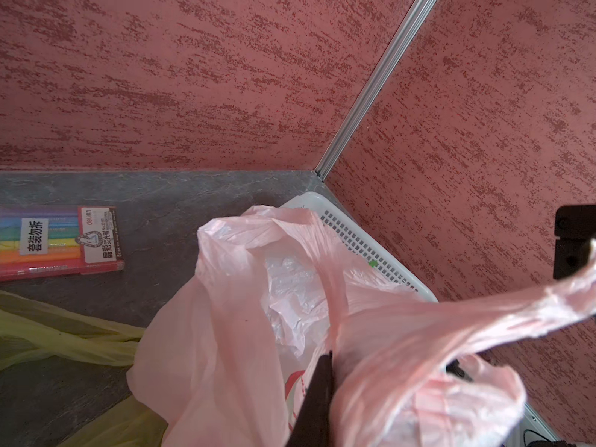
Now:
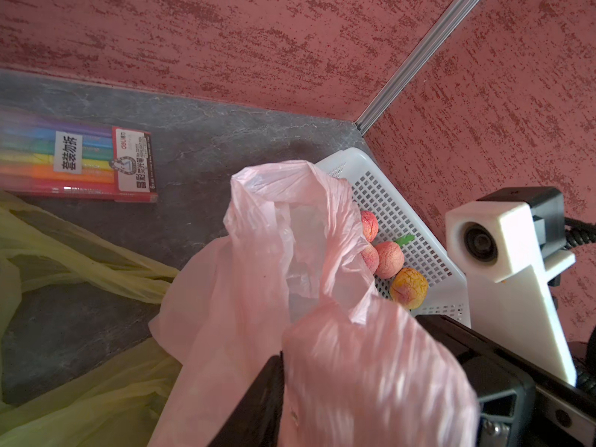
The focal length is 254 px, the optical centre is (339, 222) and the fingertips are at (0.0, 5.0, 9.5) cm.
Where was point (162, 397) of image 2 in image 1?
out of view
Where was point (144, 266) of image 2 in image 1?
[113, 331]
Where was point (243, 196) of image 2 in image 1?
[211, 245]
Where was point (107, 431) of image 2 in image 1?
out of view
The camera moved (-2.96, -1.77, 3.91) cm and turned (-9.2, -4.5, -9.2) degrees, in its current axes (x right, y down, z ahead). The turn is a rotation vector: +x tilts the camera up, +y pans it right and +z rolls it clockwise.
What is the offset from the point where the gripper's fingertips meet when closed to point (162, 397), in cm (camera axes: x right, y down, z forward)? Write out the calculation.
In image 1: out of view, so can't triangulate
Depth by eye ≈ 22.2 cm
Right of the camera ≈ -15.5 cm
Down from the camera ≈ 14.4 cm
From the fingertips = (right, down, depth) - fingertips = (-15.5, 14.4, 22.2) - (0.0, 5.0, 9.5) = (-15.5, 9.4, 12.7) cm
Between the fingers? no
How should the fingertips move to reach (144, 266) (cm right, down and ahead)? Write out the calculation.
In image 1: (113, 331)
Lens distortion: small, but non-square pixels can throw off triangulation
Depth by eye ≈ 26.1 cm
Right of the camera ≈ -20.1 cm
Down from the camera ≈ 4.3 cm
From the fingertips = (right, down, depth) - fingertips = (-20.1, 4.3, 26.1) - (0.0, 5.0, 9.5) = (-20.1, -0.7, 16.6) cm
Between the fingers? no
